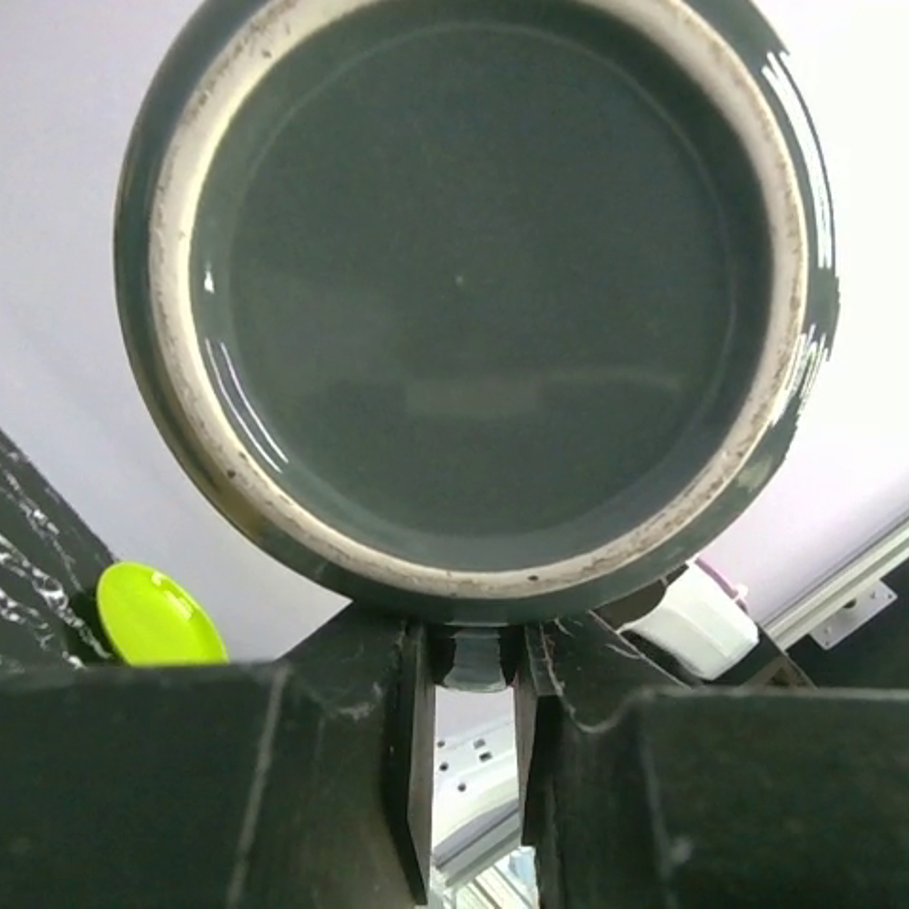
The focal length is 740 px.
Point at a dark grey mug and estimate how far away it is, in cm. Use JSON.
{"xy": [476, 279], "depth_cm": 8.1}
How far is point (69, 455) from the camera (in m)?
0.729
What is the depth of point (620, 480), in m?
0.089
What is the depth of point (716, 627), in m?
0.496
